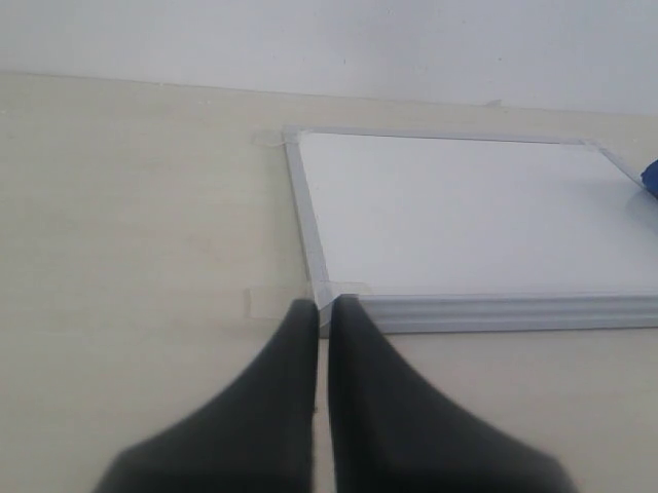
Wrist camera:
Depth estimate for the point at [26, 198], please.
I'd say 41.7 cm.
I'm trying to figure out how much farther back the point at [98, 121] is than the point at [123, 272]. Any idea?
Roughly 17.7 cm.
Which is at a greater distance from the camera, the point at [484, 384] or the point at [365, 273]?
The point at [365, 273] is further.
depth check: the point at [277, 99] vs the point at [79, 297], which is farther
The more distant is the point at [277, 99].
